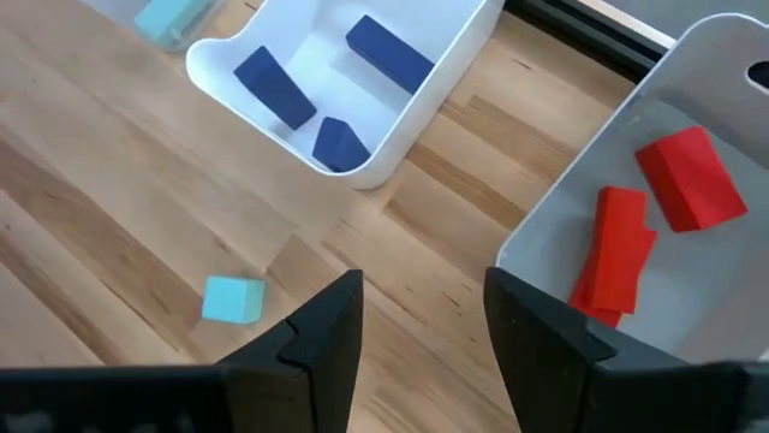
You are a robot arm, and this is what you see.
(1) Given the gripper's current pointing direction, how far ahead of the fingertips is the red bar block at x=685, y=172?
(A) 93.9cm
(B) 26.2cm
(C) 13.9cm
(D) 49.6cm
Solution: (C) 13.9cm
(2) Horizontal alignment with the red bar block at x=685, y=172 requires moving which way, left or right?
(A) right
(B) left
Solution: (A) right
